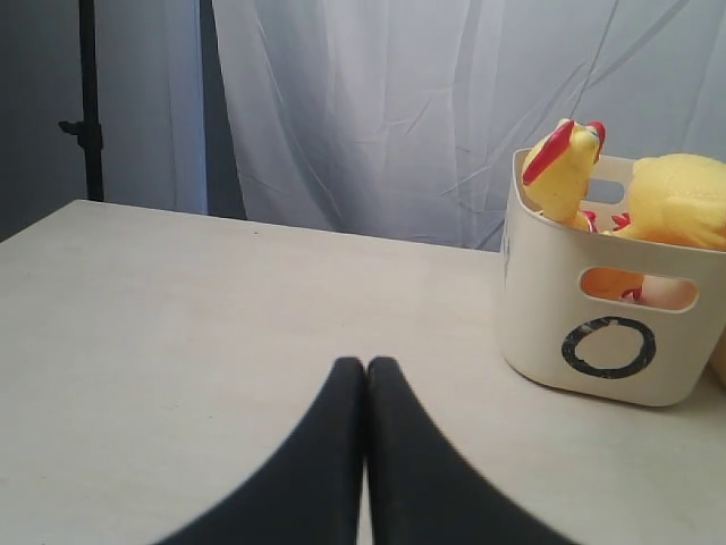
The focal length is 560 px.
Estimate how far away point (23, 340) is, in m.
0.458
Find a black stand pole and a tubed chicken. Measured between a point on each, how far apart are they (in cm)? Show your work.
Black stand pole: pixel (86, 130), depth ≈ 79.6 cm
Tubed chicken: pixel (558, 165), depth ≈ 32.6 cm
Offset across the image ≈ 51.6 cm
Depth offset = 79.6 - 32.6 = 47.0 cm
Total distance = sqrt(offset across the image^2 + depth offset^2) = sqrt(51.6^2 + 47.0^2) = 69.8 cm
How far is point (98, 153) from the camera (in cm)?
81.7
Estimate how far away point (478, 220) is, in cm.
84.8
